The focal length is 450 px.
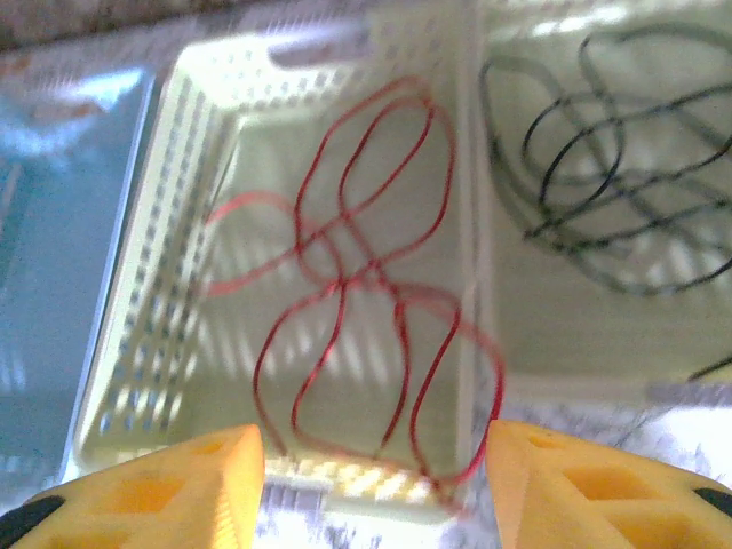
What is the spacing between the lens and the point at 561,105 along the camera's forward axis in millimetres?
316

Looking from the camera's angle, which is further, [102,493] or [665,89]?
[665,89]

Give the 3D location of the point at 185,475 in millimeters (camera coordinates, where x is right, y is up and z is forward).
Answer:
(-29, -32, 70)

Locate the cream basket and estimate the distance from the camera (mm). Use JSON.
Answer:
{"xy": [160, 263], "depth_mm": 298}

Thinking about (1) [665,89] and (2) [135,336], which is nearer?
(2) [135,336]

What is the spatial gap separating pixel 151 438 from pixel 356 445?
131mm

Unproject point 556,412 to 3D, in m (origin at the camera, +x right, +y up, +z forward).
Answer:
(0.109, -0.081, 0.259)

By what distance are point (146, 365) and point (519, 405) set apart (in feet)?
0.77

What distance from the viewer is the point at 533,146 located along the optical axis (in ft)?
1.02

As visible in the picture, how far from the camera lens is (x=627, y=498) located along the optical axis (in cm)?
6.9

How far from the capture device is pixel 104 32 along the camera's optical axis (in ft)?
1.65

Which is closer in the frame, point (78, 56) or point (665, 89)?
point (665, 89)

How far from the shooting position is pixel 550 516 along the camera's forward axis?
63mm

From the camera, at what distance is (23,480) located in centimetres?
33.4

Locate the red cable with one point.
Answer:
(343,272)

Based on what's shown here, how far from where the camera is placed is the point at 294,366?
0.31m

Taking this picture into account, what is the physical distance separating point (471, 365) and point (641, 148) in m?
0.20

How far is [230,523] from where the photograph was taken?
0.240ft

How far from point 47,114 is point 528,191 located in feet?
1.28
